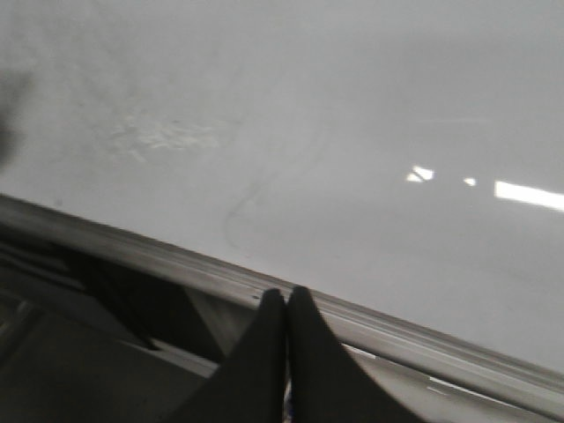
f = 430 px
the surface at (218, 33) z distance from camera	219 mm
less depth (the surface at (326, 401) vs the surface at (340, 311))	the surface at (326, 401)
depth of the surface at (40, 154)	276 mm
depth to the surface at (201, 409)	64 mm
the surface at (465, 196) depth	189 mm
